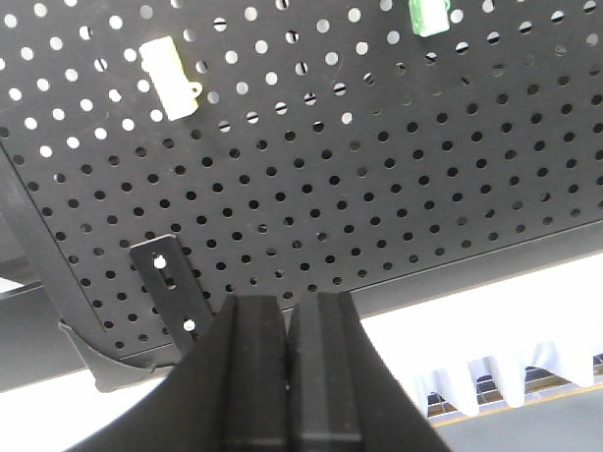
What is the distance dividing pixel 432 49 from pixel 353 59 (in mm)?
40

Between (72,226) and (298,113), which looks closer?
(298,113)

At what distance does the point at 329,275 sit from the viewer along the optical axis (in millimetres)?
299

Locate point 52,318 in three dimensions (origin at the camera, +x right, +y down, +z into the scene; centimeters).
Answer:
(-17.2, 6.4, 33.7)

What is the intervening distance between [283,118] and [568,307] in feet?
0.659

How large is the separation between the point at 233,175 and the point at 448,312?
0.157 meters

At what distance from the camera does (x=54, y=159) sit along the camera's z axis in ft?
0.850

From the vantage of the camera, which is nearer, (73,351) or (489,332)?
(489,332)

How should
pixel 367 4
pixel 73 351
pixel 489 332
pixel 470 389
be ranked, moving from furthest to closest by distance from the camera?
1. pixel 470 389
2. pixel 73 351
3. pixel 489 332
4. pixel 367 4

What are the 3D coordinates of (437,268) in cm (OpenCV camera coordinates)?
(8.3, 2.6, 30.1)

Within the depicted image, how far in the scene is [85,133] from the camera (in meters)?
0.254

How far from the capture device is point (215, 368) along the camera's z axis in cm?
8.2

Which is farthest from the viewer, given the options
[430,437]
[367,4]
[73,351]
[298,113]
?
[73,351]

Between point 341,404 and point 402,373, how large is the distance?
24.2 centimetres

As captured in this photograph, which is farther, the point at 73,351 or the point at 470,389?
the point at 470,389

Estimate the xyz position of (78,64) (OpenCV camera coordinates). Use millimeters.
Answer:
(-112, -81, 239)

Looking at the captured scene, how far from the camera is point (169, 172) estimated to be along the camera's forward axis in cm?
26.5

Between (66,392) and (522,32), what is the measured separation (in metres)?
0.365

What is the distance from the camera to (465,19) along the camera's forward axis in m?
0.240

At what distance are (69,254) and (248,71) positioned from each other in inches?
5.90

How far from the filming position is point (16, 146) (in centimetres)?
25.5

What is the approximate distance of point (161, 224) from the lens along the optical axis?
0.279 meters

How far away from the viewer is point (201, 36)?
23.6 cm
